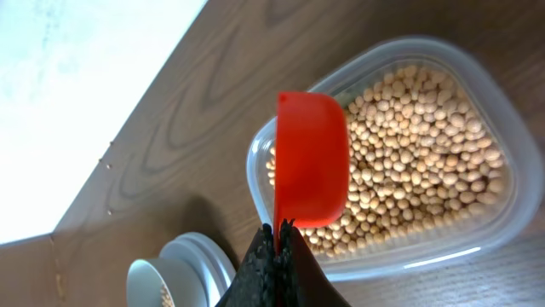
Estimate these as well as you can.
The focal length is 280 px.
How far away does pixel [95, 250] sit from the point where this was shot? (in meters) Answer in JSON.

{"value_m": 0.649}

does the camera sit more than 0.12 meters from pixel [387, 157]
Answer in JSON.

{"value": true}

What is the distance between the camera and pixel [132, 258]? (in meters) Answer in JSON.

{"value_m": 0.528}

Report the depth value at pixel [240, 257]. (in meters) Answer in JSON.

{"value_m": 0.335}

Are the camera and pixel [294, 78] separated by more than 0.6 meters? Answer in JSON.

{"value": false}

Compare the depth of pixel [142, 220] and pixel [237, 116]; which is closer to the camera? Answer in JSON.

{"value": "pixel [237, 116]"}

